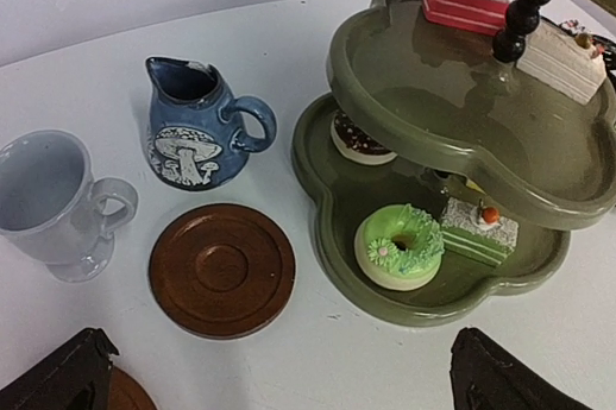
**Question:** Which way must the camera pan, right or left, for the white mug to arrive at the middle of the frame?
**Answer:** left

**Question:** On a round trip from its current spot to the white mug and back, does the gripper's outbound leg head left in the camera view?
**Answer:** yes

